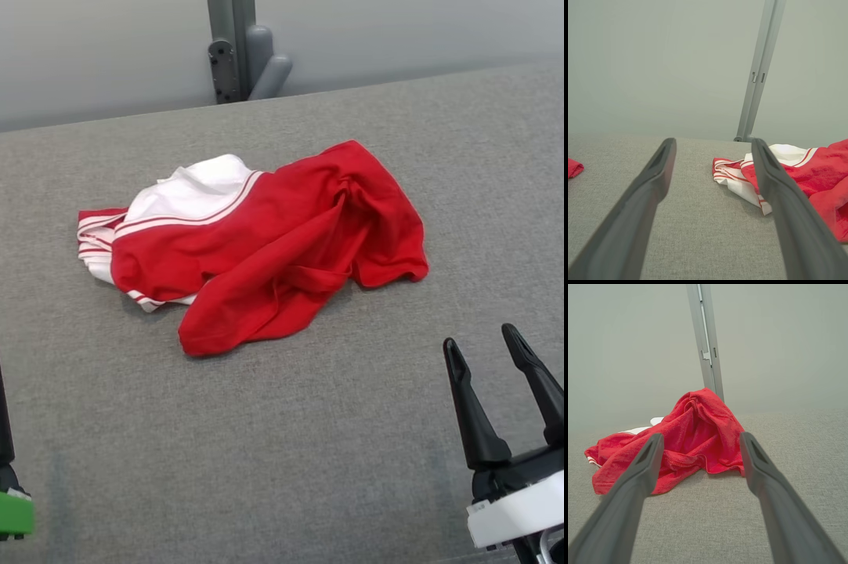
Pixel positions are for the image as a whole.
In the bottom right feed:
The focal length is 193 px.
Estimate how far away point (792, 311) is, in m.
0.61
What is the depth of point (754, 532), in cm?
20.9
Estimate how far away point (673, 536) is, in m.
0.22
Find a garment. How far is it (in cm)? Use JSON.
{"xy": [687, 447], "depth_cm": 29.2}
